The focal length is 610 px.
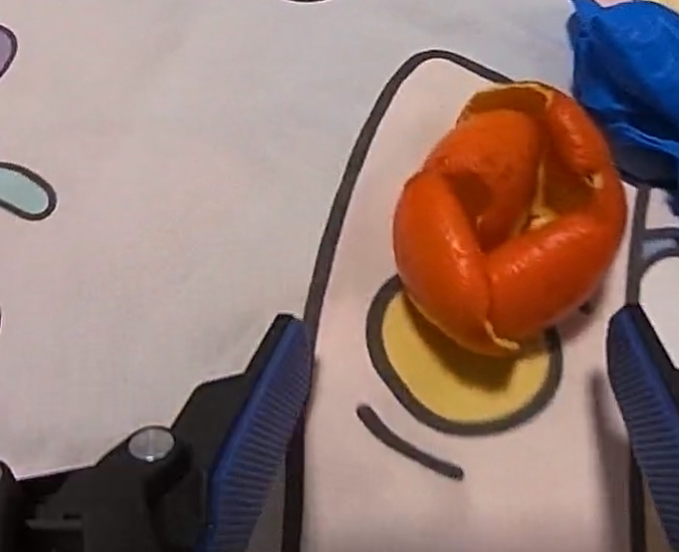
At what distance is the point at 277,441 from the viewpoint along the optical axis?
0.352 ft

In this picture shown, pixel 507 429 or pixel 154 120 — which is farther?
pixel 154 120

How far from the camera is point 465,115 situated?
0.145 meters

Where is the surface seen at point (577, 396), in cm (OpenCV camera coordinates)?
(5.5, 3.0, 13.6)

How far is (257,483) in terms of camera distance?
3.74 inches

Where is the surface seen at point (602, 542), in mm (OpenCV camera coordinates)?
(55, 62, 119)

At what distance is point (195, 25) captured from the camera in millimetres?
187

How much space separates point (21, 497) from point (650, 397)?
10.0cm

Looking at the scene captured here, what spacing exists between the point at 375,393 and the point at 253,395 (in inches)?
1.71

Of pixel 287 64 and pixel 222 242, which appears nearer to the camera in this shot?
pixel 222 242

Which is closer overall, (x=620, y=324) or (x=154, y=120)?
(x=620, y=324)

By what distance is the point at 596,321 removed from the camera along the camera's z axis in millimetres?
144

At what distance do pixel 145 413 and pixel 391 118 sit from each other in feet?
0.342

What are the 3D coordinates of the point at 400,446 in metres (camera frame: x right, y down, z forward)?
(0.012, 0.038, 0.131)

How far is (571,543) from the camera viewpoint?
12.0cm

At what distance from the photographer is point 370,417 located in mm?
134

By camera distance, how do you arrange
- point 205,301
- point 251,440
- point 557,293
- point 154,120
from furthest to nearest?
1. point 154,120
2. point 205,301
3. point 557,293
4. point 251,440

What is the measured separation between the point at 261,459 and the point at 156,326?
0.186ft

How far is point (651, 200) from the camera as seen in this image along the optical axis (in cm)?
15.8

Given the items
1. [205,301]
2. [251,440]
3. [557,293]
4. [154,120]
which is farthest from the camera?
[154,120]

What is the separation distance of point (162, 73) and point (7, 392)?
4.14 inches

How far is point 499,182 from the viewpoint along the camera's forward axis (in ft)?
0.424
